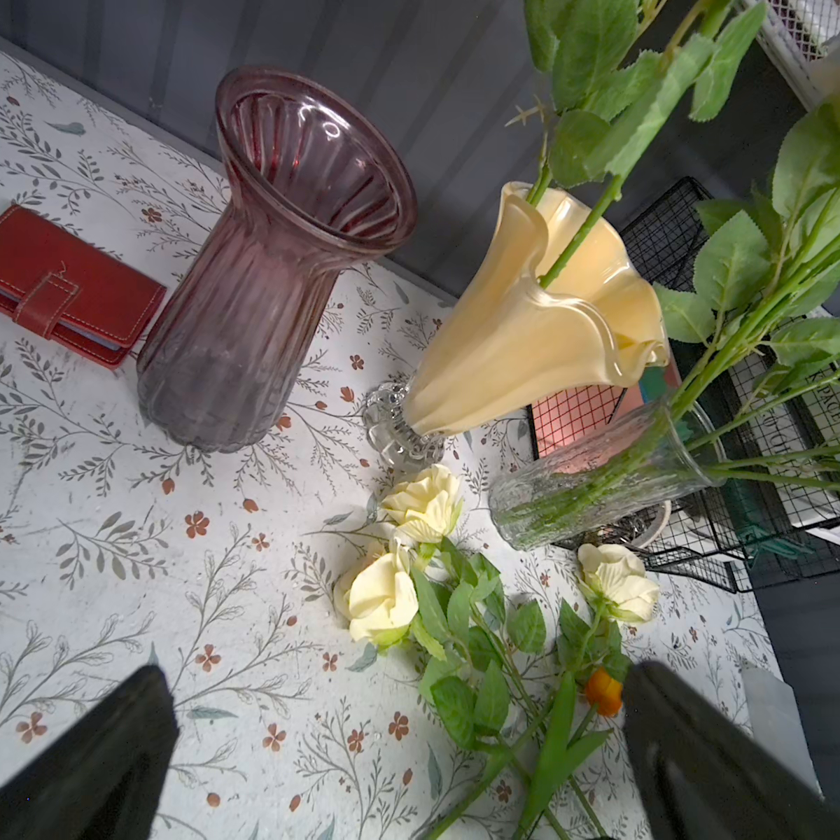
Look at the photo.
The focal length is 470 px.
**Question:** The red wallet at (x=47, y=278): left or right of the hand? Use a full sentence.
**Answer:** Measured against the claw, the red wallet at (x=47, y=278) lies left.

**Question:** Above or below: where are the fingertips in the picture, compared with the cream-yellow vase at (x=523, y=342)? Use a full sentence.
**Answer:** The fingertips appear below the cream-yellow vase at (x=523, y=342) in the picture.

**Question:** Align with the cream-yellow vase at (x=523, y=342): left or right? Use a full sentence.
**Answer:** With the gripper as reference, the cream-yellow vase at (x=523, y=342) sits to the right.

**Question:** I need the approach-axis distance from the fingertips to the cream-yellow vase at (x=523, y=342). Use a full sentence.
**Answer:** The axial distance from the jaws to the cream-yellow vase at (x=523, y=342) is 21.8 cm.

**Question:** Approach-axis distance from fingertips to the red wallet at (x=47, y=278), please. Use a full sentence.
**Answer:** The red wallet at (x=47, y=278) lies ahead of the gripper tips, along the gripper axis, by 25.1 cm.

